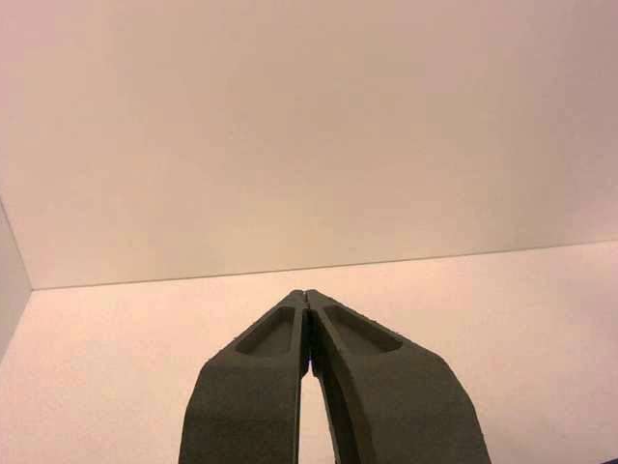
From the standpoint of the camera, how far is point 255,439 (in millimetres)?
69

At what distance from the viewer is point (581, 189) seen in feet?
2.508

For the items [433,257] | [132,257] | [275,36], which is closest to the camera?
[275,36]

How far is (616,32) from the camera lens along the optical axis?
0.605 meters

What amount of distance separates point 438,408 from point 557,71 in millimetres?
686

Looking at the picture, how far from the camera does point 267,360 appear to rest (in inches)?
3.35

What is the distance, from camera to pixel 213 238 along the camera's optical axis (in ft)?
2.113

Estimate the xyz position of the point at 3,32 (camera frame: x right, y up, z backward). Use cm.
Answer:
(-33.5, 21.9, -43.1)

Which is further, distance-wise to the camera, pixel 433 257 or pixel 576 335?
pixel 433 257

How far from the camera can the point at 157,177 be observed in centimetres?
56.5

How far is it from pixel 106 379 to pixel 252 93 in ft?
1.347

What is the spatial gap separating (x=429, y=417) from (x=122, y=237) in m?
0.612

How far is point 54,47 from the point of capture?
0.450 m

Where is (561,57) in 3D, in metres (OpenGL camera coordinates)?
(0.350, 0.243, -0.607)

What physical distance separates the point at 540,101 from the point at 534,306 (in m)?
0.318

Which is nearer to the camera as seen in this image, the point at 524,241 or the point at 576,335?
the point at 576,335

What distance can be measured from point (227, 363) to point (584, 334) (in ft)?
2.369

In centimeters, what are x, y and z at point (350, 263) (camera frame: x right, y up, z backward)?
(7.0, -5.5, -74.0)

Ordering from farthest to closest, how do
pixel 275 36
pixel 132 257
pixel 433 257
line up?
pixel 433 257, pixel 132 257, pixel 275 36

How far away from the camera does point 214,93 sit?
52.0cm

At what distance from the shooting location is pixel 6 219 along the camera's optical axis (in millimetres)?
549

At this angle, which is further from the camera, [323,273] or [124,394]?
[323,273]

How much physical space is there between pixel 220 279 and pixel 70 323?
0.755 feet
